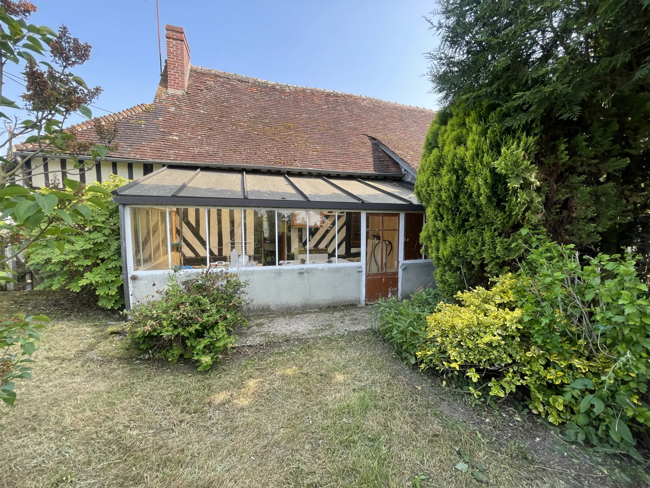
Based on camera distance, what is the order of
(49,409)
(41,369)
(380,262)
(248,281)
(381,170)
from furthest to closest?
(381,170), (380,262), (248,281), (41,369), (49,409)

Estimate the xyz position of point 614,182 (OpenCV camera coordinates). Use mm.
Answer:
(4330, -917, 3994)

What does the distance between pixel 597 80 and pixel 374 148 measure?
7943mm

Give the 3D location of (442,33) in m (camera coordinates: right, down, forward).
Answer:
(1.98, -3.52, 4.49)

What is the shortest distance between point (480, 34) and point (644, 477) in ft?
17.4

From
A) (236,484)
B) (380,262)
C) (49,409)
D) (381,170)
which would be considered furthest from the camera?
(381,170)

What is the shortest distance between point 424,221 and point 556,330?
5.03 m

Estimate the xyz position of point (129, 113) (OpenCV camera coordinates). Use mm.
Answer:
(-6518, -4365, 8938)

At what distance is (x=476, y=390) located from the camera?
11.1ft

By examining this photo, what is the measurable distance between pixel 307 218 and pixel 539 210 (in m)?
4.66

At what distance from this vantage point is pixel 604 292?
250cm

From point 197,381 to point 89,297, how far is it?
538cm

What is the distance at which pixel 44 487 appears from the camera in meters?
2.23

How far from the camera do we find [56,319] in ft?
19.2

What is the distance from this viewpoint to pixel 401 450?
2.68 meters

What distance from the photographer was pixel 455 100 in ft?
14.8

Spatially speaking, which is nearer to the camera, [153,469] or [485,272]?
[153,469]

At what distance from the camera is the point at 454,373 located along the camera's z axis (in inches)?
148

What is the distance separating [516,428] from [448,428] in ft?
2.49

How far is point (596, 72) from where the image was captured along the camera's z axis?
3271 millimetres

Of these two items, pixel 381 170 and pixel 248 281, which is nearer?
pixel 248 281

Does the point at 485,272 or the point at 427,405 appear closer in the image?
the point at 427,405

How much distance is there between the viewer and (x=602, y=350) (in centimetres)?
271
